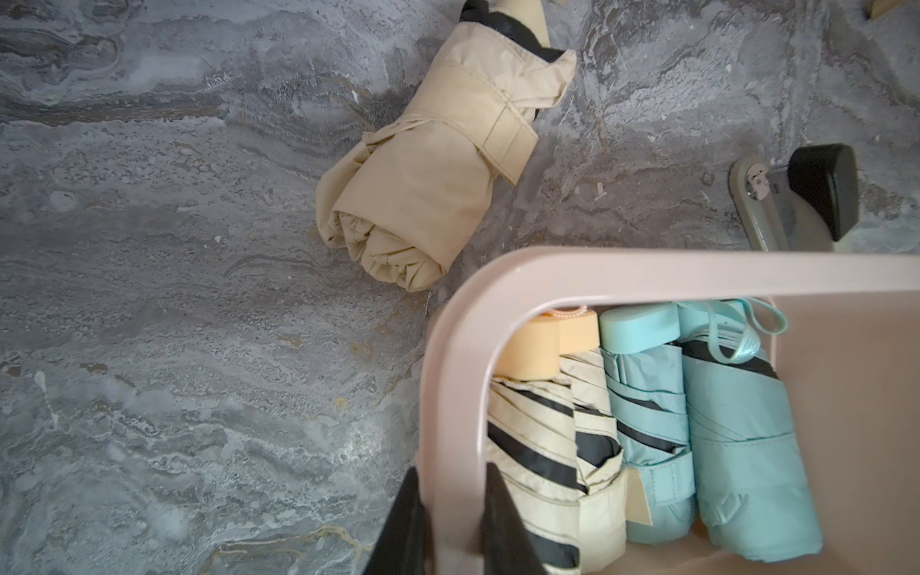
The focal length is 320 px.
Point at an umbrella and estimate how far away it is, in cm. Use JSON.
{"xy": [404, 196], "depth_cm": 14.8}
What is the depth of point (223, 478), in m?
0.19
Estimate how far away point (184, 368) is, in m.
0.18
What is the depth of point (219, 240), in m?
0.18
